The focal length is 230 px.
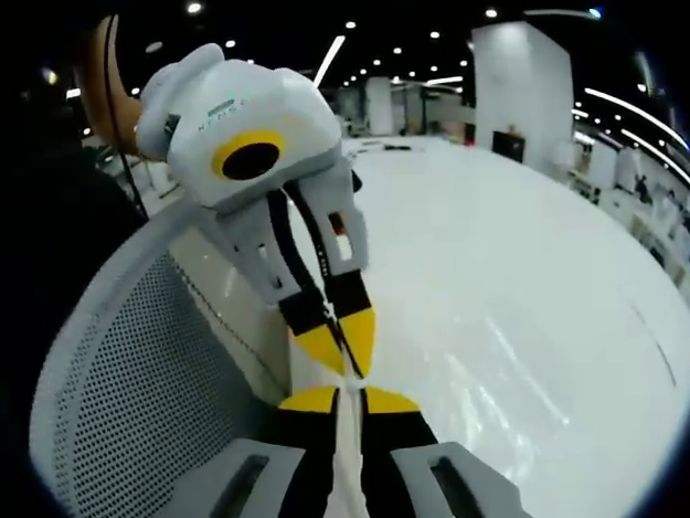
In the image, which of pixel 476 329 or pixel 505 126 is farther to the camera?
pixel 505 126

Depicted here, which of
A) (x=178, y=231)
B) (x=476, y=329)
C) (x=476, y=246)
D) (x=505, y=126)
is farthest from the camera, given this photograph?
(x=505, y=126)

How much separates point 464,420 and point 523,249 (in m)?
0.323

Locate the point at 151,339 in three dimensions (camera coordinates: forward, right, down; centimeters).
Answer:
(12.4, -14.7, 5.8)

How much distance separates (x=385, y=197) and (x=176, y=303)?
465mm

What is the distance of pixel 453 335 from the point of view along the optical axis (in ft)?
0.698

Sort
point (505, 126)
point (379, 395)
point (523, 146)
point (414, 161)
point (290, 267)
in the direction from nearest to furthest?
1. point (379, 395)
2. point (290, 267)
3. point (414, 161)
4. point (523, 146)
5. point (505, 126)

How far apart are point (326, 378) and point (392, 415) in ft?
0.410

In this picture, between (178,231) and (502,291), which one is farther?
(502,291)

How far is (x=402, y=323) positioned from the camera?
23.3 centimetres

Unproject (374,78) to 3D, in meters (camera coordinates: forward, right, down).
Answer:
(4.119, 0.659, -4.117)

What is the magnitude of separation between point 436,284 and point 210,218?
0.929 feet

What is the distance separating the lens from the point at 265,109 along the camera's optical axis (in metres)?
0.065

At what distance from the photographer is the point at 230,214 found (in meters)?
0.125

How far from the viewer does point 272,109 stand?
6.7 cm

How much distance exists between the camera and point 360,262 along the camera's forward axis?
0.449ft

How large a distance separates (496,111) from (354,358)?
3.244 m

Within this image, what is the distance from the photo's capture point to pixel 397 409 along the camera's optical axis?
0.081 meters

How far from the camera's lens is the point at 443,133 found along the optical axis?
13.961 feet

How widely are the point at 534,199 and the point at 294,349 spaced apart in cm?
76.6

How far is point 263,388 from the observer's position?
187 mm

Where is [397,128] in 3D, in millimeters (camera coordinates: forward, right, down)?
(4748, 1217, -3059)

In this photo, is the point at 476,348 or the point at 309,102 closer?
the point at 309,102
